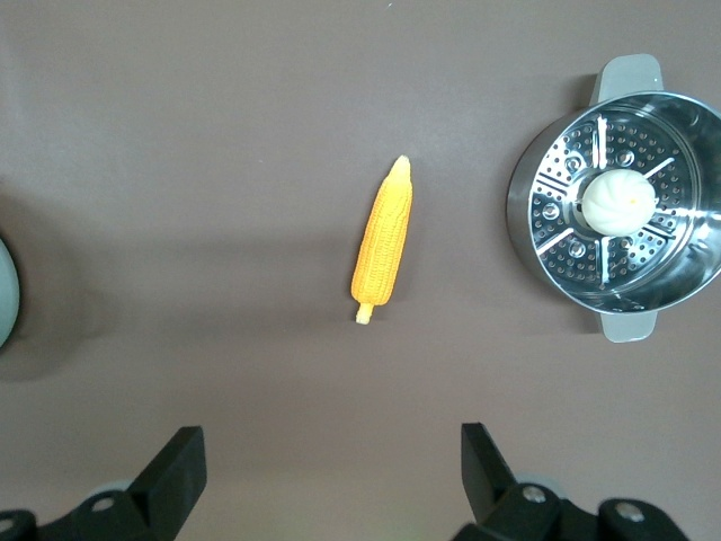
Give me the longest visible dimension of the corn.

~0.213 metres

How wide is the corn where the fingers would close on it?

~0.047 metres

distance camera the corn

~0.513 metres

